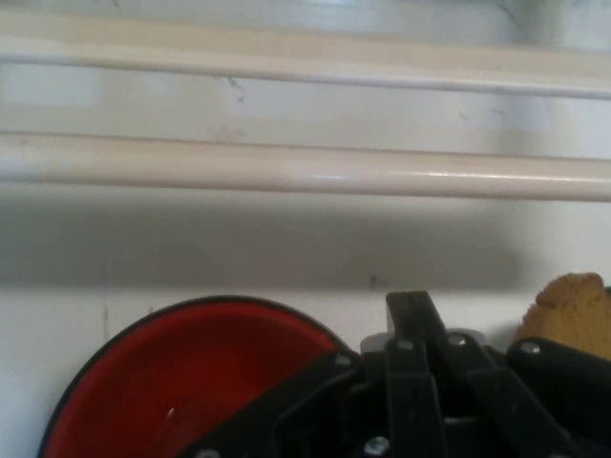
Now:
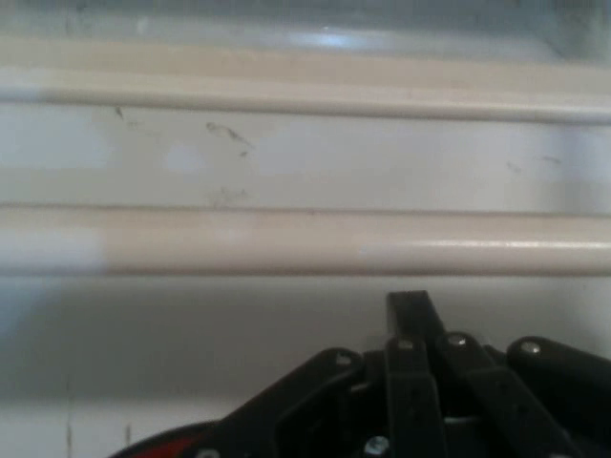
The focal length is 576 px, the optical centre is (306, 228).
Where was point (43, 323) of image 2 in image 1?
[82, 229]
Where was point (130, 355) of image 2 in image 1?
[151, 256]
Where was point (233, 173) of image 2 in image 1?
[233, 115]
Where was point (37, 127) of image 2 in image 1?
[72, 71]
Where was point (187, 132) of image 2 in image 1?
[195, 79]
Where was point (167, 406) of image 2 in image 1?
[179, 295]
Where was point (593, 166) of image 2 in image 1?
[534, 118]
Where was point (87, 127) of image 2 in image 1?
[112, 72]
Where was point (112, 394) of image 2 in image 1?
[137, 284]
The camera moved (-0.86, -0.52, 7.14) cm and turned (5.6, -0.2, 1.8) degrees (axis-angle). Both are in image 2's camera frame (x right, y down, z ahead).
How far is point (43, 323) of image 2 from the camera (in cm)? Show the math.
In image 1: (82, 229)
Lens distortion: small
With the camera's turn undone = (82, 229) rotated by (-5.6, 0.2, -1.8) degrees = (84, 292)
Parallax in x = 84 - 43 = 41 px
Pixels from centre = 84 - 306 = -222 px
Depth = (focal length * move right - pixels from centre * move ahead) / parallax = (576 * (-0.86) - (-222) * 7.14) / 41 = (-495.36 - (-1585.08)) / 41 = 1089.72 / 41 = 26.6 cm
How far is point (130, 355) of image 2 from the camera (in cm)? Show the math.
In image 1: (151, 256)
Lens distortion: small
With the camera's turn undone = (151, 256) rotated by (-5.6, 0.2, -1.8) degrees = (153, 318)
Parallax in y = 318 - 355 = -37 px
Pixels from centre = 318 - 228 = 90 px
Depth = (focal length * move down - pixels from centre * move ahead) / parallax = (576 * (-0.52) - 90 * 7.14) / (-37) = (-299.52 - 642.6) / (-37) = -942.12 / (-37) = 25.5 cm
